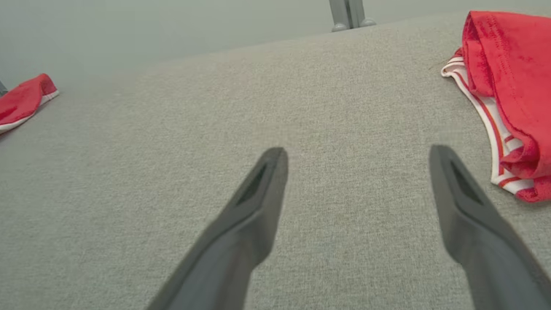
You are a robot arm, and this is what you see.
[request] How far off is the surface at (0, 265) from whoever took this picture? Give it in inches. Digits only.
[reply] 12.6
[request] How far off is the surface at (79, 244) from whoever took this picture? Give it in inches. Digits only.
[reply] 12.0
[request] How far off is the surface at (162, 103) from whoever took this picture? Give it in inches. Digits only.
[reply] 17.1
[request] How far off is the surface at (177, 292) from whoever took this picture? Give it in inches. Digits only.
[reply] 2.8
